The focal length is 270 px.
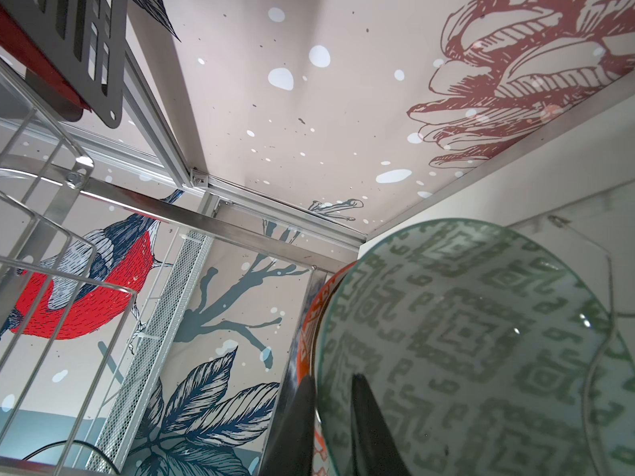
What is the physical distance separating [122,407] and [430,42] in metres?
0.68

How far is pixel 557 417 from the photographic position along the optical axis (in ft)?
0.35

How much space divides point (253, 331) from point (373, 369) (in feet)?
1.70

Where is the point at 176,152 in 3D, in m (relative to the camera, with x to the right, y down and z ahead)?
(-0.243, -0.139, 0.480)

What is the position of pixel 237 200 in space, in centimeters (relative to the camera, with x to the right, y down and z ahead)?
(-18.0, -8.0, 62.1)

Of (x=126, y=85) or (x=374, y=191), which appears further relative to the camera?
(x=374, y=191)

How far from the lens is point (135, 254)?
588 mm

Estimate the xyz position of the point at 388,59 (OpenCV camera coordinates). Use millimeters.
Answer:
(68, -160, 250)

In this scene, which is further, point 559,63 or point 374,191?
point 374,191

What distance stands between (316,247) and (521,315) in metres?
0.55

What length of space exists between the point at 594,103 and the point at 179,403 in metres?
0.73

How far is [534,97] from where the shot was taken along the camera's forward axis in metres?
0.23

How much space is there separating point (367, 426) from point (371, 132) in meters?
0.33

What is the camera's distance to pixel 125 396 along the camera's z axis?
505 millimetres

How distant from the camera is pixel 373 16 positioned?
8.75 inches

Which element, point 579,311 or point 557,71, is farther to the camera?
point 557,71

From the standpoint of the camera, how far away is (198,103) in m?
0.40

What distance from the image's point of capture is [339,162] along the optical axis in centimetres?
42.5

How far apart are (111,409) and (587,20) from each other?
773mm

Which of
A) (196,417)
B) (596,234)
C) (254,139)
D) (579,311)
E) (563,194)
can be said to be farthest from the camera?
(196,417)

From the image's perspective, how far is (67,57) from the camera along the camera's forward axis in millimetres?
152

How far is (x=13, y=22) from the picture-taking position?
0.397 feet

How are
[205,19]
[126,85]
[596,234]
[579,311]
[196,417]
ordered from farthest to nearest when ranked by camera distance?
[196,417] > [126,85] > [205,19] > [596,234] > [579,311]
